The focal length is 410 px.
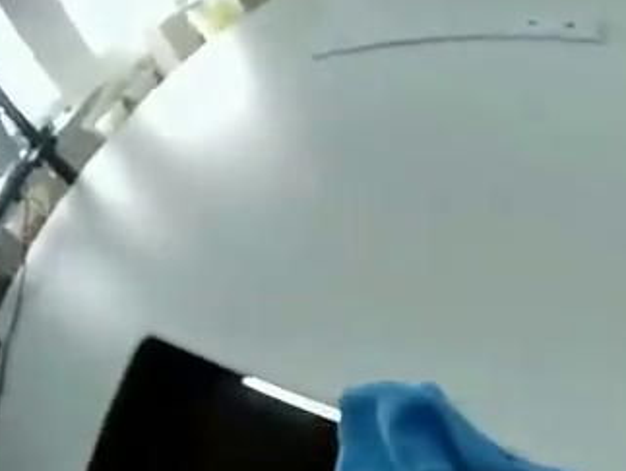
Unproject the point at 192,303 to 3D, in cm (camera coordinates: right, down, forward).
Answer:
(-7.5, 3.8, 24.2)

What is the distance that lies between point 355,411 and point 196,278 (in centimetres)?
16.2

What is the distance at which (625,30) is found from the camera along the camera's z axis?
249 millimetres

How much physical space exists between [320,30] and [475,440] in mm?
525

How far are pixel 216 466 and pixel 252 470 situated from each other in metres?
0.022

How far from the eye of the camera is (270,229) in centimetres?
24.9

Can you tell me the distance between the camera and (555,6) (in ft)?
1.043

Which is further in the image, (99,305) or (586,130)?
(99,305)

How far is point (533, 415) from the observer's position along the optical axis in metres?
0.115

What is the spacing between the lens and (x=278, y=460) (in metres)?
0.146

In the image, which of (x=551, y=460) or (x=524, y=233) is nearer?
(x=551, y=460)

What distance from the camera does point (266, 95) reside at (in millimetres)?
407

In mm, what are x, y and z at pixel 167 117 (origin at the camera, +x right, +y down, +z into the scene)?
(-214, -172, 547)

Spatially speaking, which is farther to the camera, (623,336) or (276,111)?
(276,111)

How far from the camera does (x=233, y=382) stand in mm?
182

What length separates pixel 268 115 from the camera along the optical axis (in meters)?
0.367

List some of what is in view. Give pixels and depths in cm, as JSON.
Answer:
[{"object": "white table", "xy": [599, 212], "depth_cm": 15.3}, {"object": "blue cloth", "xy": [427, 452], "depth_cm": 9.9}]

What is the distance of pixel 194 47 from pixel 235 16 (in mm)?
887
